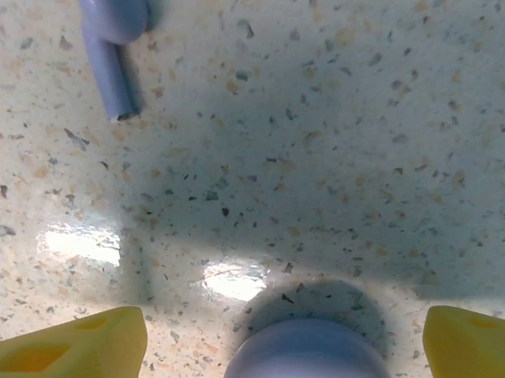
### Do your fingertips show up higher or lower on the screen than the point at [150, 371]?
In the image, the fingertips appear higher than the point at [150, 371].

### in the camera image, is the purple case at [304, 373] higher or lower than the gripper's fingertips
The purple case at [304, 373] is lower in the camera image.

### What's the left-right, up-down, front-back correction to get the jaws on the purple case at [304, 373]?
The fingertips need to go 0.5 cm to the right, 0.9 cm down and 0.8 cm back.

